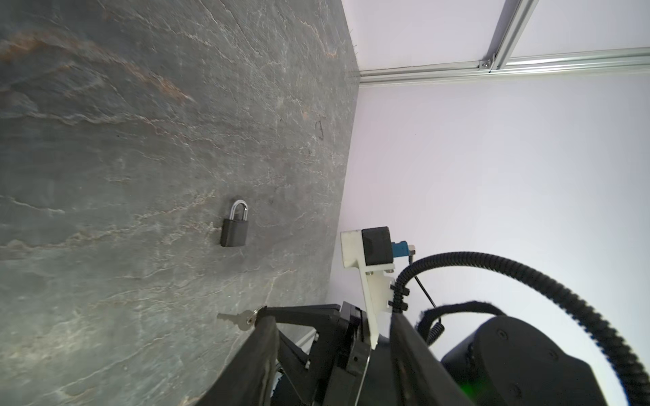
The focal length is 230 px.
Query: Camera view: the black padlock seen at (235,227) left or right of the gripper?
Result: Pretty sure it's left.
Query: how much further forward from the fingertips to the black padlock seen at (235,227)
No need to be exact.
Result: Roughly 0.16m.
